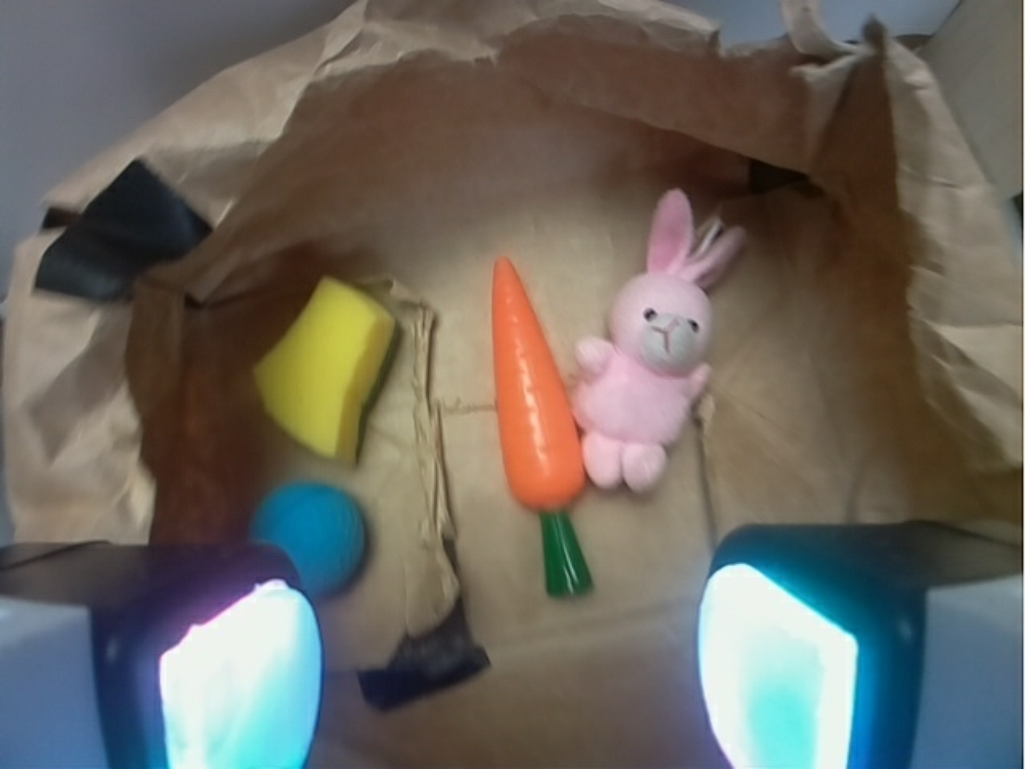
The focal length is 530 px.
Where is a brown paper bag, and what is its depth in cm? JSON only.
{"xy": [414, 143], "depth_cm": 19.1}
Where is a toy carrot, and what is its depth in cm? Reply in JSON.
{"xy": [538, 436], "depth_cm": 19.2}
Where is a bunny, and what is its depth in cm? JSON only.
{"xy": [638, 388], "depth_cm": 18.2}
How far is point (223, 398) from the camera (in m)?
0.216
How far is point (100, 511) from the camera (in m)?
0.116
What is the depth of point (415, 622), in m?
0.189
